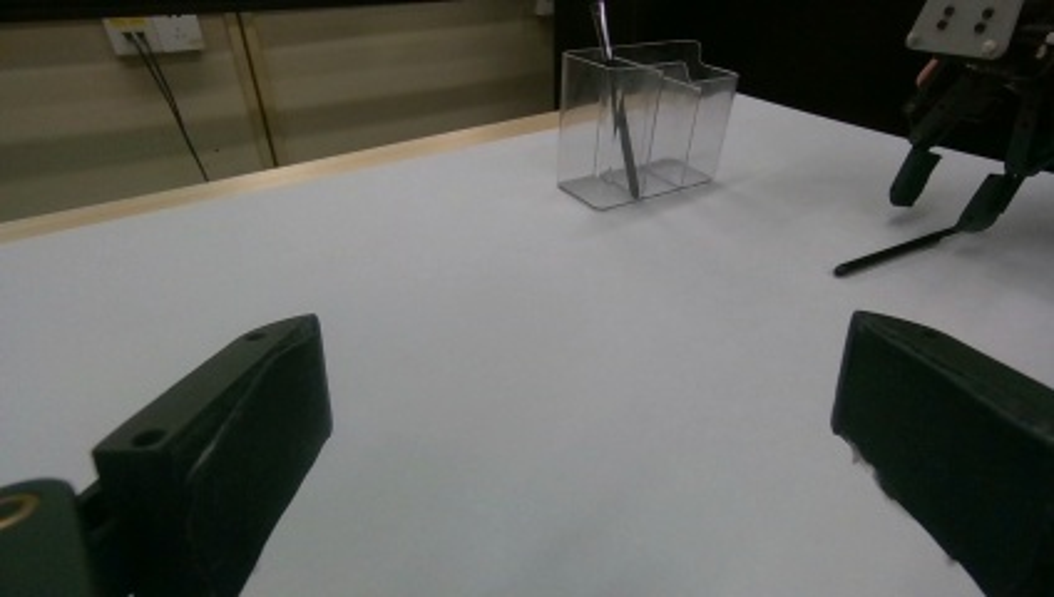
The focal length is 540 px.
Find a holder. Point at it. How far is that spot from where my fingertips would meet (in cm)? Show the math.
Where the fingertips would meet: at (573, 334), depth ≈ 11.4 cm
Holder: at (645, 103), depth ≈ 36.6 cm
Forward = object depth - fingertip depth = 36.6 - 11.4 = 25.2 cm
Right of the fingertips ≈ 7.0 cm
Down from the fingertips ≈ -14.1 cm
Distance = sqrt(forward^2 + right^2 + down^2) = sqrt(25.2^2 + 7.0^2 + (-14.1)^2) = 29.7 cm
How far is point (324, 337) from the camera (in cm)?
27.2
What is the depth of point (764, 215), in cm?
40.1
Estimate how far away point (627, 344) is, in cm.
27.6
